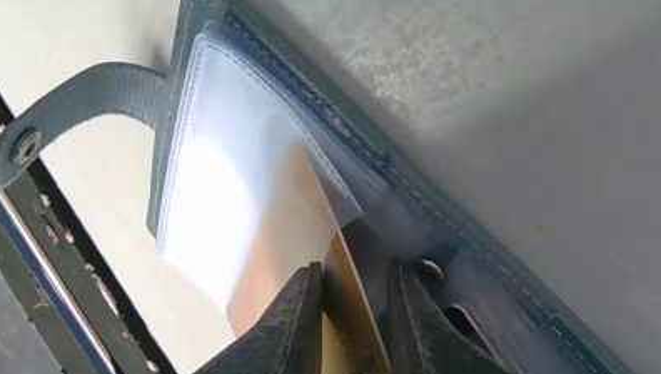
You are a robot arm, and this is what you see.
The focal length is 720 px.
Estimate the distance that separates the surface at (x=374, y=59) and the surface at (x=635, y=107). Report lengths in centimeters. Format: JSON
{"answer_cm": 4.9}
How distant is the surface at (x=393, y=214) from the surface at (x=466, y=346), in centimeters? Format: JSON
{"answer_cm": 4.5}
Need to know how much deeper the surface at (x=212, y=227) is than the surface at (x=393, y=214). Report lengths in centimeters. Format: JSON
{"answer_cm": 5.4}
Depth reading at the surface at (x=353, y=239), in centimeters? Format: JSON
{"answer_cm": 14.6}
Tell me how far into the scene the surface at (x=374, y=59) sits, measured from the camera. Report lengths in centimeters. Format: JSON
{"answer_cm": 13.4}
what depth is the surface at (x=466, y=346) at
Report lengths in centimeters. Format: JSON
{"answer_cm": 9.8}
